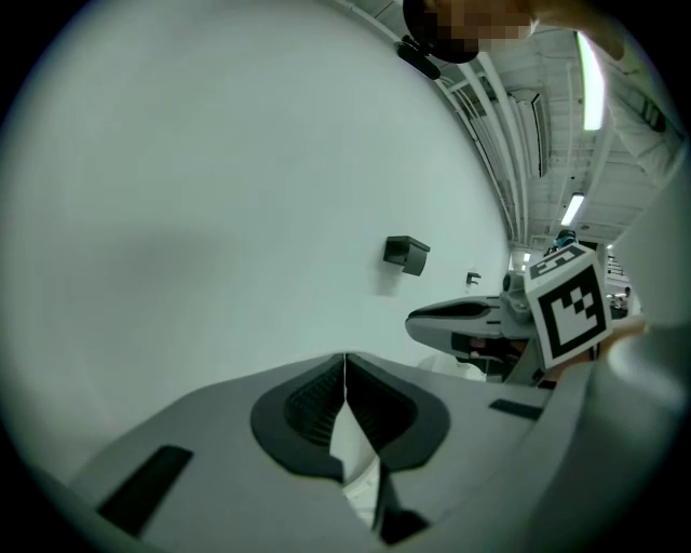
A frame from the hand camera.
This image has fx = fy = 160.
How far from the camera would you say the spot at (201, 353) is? 34.4 centimetres or so.
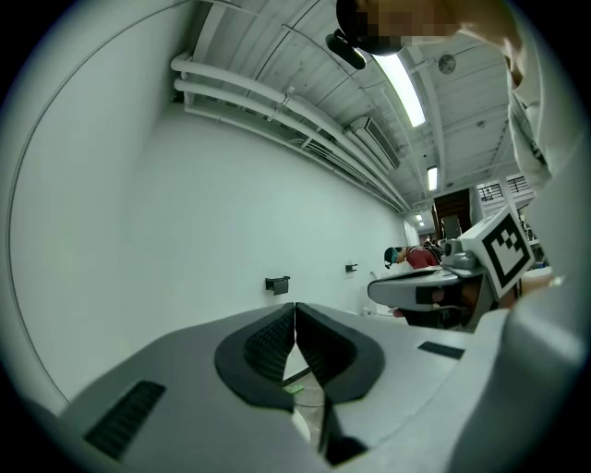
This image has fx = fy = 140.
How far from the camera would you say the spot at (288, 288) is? 119.9 centimetres or so.
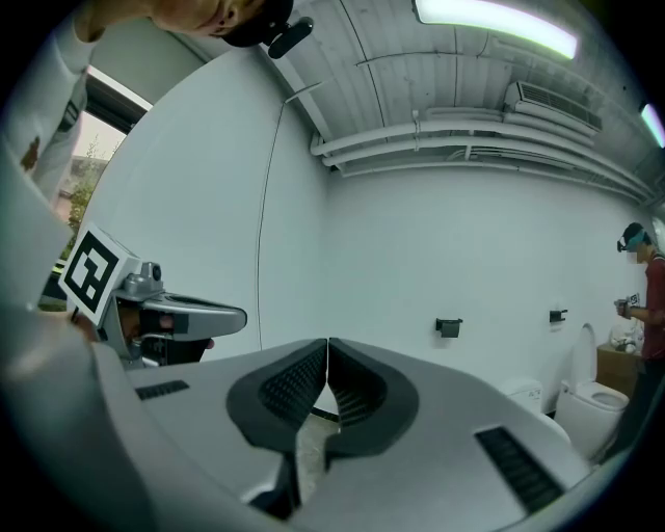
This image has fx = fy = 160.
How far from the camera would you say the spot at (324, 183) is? 166.9 centimetres or so.
